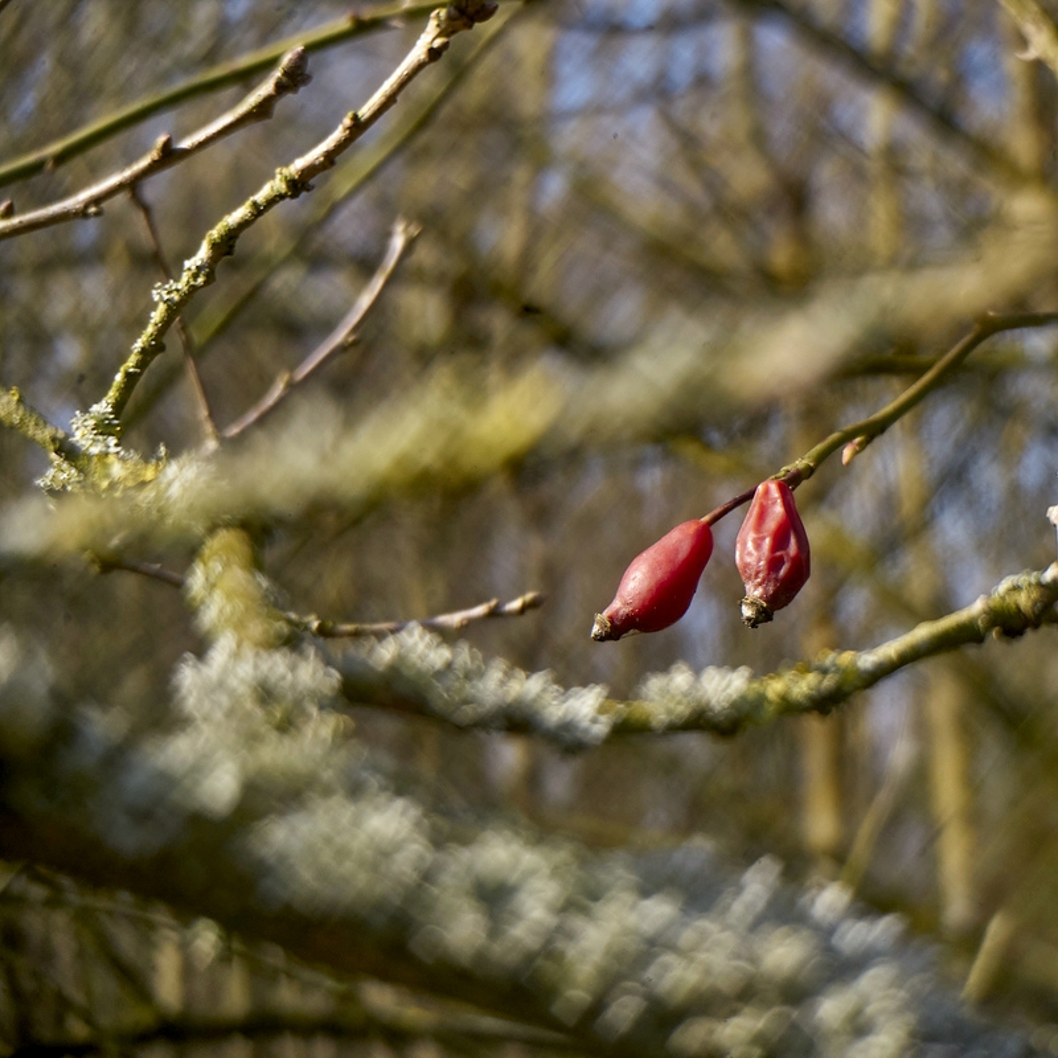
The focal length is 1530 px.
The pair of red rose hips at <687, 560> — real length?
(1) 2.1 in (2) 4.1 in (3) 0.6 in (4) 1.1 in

(4) 1.1 in

